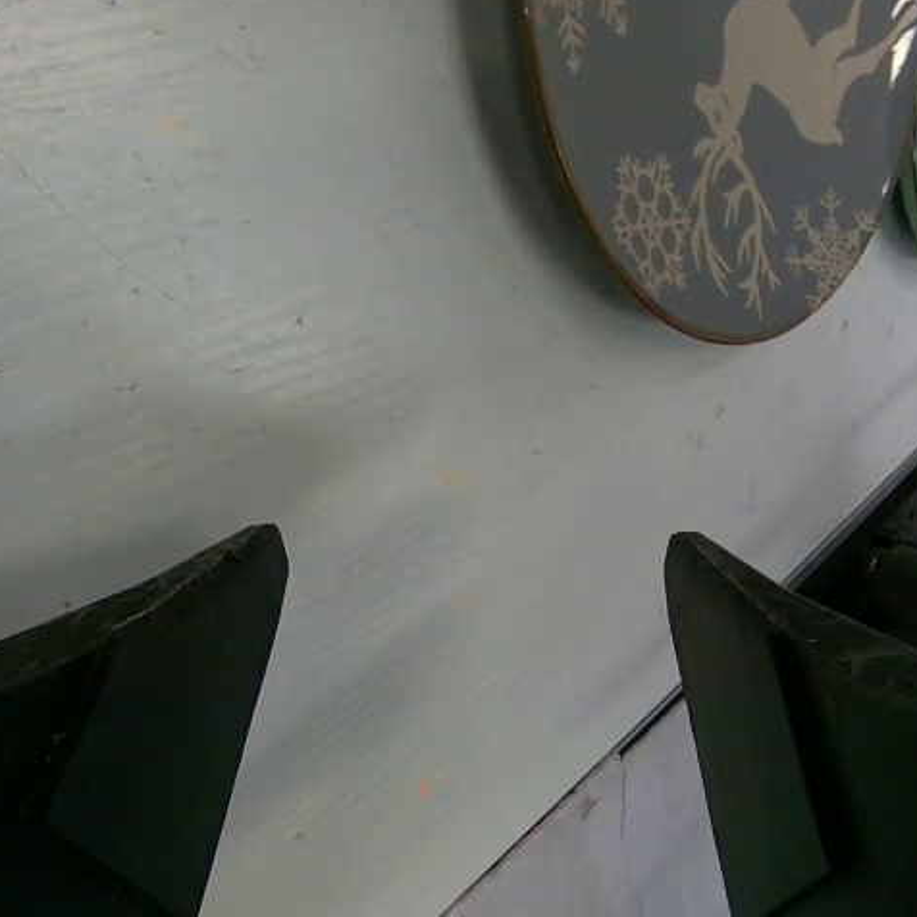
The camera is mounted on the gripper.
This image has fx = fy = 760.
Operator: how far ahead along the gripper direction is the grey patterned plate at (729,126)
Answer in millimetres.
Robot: Still 156 millimeters.
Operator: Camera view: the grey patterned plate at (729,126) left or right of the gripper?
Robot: Pretty sure it's right.
